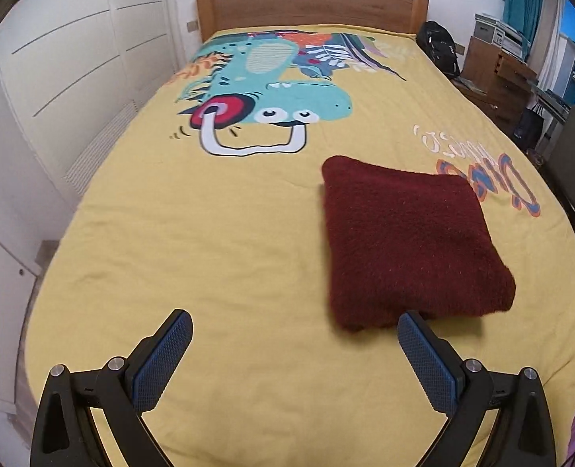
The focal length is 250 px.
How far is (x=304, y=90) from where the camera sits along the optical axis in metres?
0.677

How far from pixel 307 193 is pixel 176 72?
1.820 metres

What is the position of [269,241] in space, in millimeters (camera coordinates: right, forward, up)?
(-26, 357, -11)

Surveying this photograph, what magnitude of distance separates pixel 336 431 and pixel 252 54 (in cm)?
134.2

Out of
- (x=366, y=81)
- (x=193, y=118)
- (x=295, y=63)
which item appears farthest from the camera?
(x=295, y=63)

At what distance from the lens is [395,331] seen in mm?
275

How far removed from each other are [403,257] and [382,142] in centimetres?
34.2

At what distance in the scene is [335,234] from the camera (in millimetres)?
292

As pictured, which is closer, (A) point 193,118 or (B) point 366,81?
(A) point 193,118

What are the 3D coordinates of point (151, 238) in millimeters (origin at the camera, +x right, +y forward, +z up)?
(-231, 372, -7)

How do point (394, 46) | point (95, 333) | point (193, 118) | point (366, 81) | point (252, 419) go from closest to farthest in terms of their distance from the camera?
point (252, 419) < point (95, 333) < point (193, 118) < point (366, 81) < point (394, 46)

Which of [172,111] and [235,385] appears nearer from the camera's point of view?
[235,385]

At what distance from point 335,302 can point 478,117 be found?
0.971 metres

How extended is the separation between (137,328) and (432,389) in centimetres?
35.6

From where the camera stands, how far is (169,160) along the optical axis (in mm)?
492

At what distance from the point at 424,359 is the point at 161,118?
83.3cm

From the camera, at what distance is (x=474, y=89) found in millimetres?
1152

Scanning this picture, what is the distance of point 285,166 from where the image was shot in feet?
1.477

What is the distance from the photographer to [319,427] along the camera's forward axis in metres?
0.217

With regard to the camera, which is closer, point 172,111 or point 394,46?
point 172,111

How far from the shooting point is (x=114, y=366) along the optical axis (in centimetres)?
6.1

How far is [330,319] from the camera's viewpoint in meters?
0.291

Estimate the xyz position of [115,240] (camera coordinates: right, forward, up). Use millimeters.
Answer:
(-321, 375, -10)
